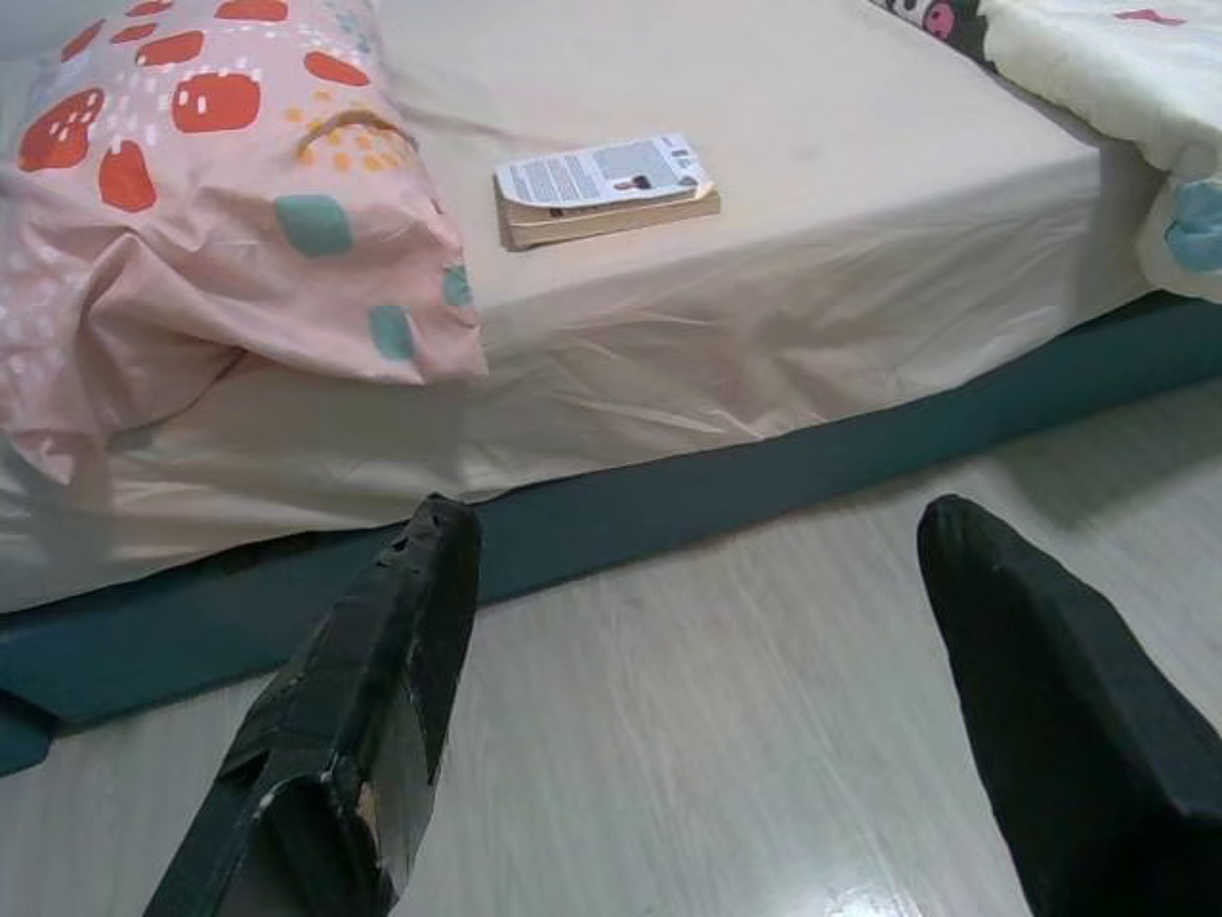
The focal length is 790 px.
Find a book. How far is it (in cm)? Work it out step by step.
Pixel: (652, 180)
Opposite edges: (499, 208), (704, 171)
Span in pixels = √((704 − 499)² + (208 − 171)²) = 208 px
Real span ≈ 19.5 cm
Depth = focal length × real span ÷ span in pixels = 790 × 19.5 ÷ 208 = 74.1 cm
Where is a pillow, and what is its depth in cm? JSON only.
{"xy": [214, 182], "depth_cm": 55.5}
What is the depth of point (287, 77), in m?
0.62
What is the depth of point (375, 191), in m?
0.59
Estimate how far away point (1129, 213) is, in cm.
78.1
